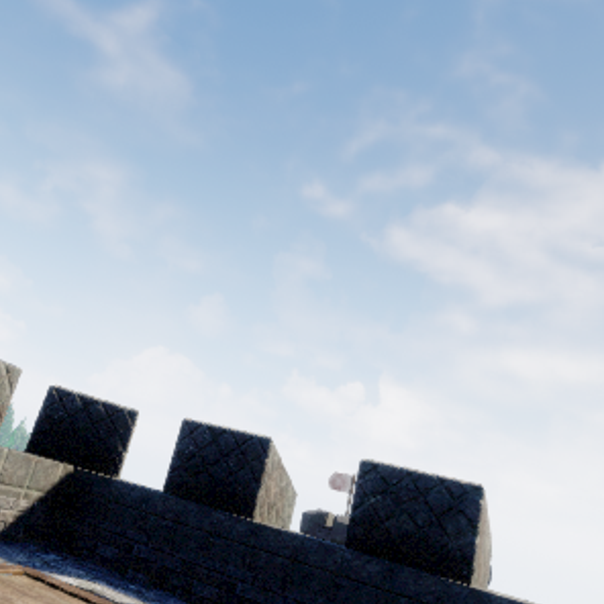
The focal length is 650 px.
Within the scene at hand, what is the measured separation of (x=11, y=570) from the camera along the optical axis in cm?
610

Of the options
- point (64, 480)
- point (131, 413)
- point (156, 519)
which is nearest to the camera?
point (156, 519)

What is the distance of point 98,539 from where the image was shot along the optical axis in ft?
27.3

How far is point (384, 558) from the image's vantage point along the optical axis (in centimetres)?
739

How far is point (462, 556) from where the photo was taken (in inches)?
282

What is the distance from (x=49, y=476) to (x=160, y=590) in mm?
2085

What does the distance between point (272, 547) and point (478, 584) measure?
2198 mm

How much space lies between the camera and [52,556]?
25.6 ft

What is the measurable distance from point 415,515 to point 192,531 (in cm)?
261

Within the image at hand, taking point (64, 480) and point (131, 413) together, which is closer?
point (64, 480)

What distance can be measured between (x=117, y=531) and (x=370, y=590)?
3.27m

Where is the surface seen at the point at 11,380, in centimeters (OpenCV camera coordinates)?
(-374, 100, 798)

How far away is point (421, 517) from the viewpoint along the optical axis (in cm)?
742

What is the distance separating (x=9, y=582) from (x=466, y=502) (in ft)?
15.1

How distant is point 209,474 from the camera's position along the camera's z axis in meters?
8.40

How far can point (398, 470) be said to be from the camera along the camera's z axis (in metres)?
7.67

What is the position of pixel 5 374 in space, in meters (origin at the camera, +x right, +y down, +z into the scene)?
(-3.77, 0.91, 7.88)

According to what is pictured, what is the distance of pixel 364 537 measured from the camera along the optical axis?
754cm

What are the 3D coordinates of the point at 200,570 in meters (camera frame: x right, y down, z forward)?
(-1.24, 3.11, 7.73)

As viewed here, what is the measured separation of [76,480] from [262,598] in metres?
3.05

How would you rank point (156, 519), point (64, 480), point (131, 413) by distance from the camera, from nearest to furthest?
1. point (156, 519)
2. point (64, 480)
3. point (131, 413)
